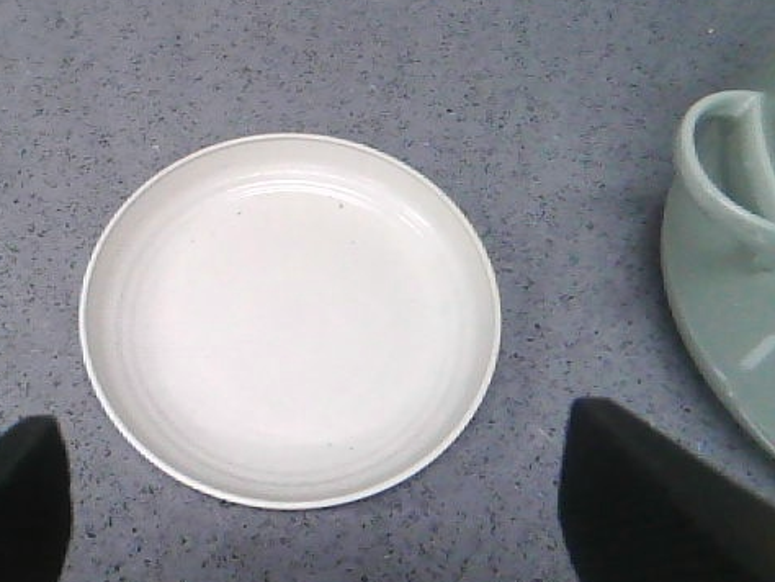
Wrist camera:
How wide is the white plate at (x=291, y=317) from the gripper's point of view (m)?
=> 0.194m or so.
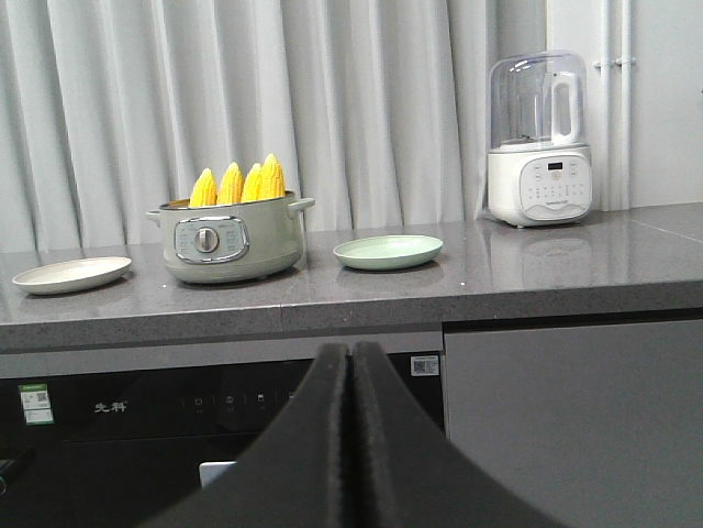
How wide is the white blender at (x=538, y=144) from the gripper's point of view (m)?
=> 0.225m or so.
